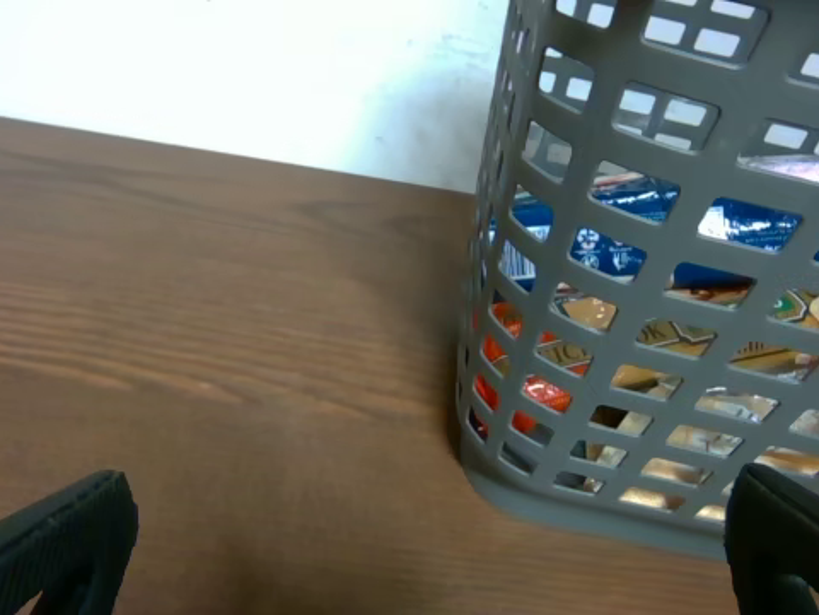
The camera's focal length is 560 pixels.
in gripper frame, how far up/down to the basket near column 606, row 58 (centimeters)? 6.7 cm up
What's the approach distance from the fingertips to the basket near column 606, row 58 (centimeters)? 9.6 cm
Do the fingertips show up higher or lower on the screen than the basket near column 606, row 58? lower
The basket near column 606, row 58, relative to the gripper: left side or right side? right
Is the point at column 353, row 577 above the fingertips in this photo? no
